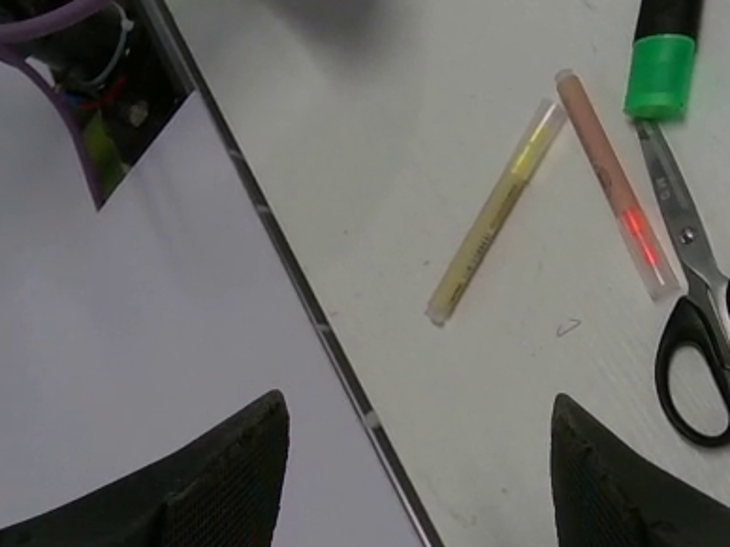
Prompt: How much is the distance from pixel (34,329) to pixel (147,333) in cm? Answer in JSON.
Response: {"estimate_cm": 14.5}

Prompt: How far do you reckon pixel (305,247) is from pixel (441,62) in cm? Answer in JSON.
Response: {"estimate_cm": 12.8}

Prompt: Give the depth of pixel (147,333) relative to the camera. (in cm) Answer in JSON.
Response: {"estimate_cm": 51.0}

